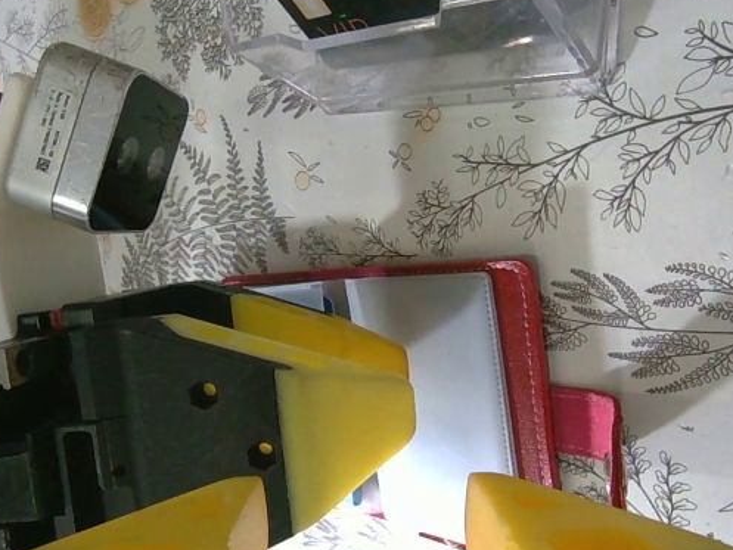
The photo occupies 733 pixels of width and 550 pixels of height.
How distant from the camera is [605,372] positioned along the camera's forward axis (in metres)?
0.168

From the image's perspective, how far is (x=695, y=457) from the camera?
155 mm

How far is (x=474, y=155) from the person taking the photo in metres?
0.184

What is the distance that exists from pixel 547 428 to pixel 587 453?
0.014 m

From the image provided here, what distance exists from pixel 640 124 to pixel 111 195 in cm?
13.8

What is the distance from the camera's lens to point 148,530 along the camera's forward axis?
72 millimetres

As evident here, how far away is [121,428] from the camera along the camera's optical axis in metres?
0.124

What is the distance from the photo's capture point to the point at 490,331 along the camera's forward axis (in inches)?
7.10

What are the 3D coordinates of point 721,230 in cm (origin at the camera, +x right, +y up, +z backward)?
(8.8, 1.1, -14.3)

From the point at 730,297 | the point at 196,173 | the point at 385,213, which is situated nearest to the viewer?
the point at 730,297

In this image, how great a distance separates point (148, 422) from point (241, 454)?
0.021 meters

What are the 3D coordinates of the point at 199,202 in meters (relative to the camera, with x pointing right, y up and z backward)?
(-0.083, 0.036, -0.284)

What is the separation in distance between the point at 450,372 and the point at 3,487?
129mm

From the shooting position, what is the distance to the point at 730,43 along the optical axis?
5.35 inches

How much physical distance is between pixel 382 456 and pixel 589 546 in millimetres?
68

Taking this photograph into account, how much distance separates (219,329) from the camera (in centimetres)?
13.7

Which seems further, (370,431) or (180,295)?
(180,295)

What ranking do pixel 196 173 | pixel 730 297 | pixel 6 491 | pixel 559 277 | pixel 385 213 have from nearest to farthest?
1. pixel 6 491
2. pixel 730 297
3. pixel 559 277
4. pixel 385 213
5. pixel 196 173

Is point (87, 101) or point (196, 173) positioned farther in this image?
point (196, 173)

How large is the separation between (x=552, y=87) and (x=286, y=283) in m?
0.131

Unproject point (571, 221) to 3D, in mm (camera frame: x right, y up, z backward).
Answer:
(59, 15, -167)

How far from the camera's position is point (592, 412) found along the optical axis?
169 mm
